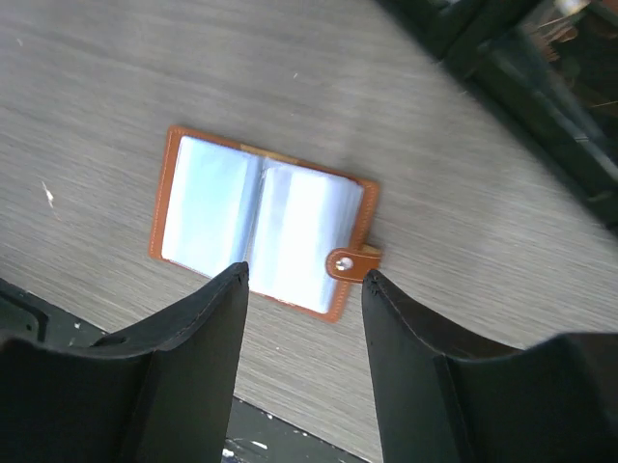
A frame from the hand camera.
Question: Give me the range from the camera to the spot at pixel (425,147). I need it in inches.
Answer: 9.3

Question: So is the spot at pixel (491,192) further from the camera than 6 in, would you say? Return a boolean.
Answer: True

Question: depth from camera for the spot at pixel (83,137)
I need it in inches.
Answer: 12.0

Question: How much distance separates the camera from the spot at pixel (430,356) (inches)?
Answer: 2.6

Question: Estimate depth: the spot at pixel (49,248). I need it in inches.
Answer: 13.2

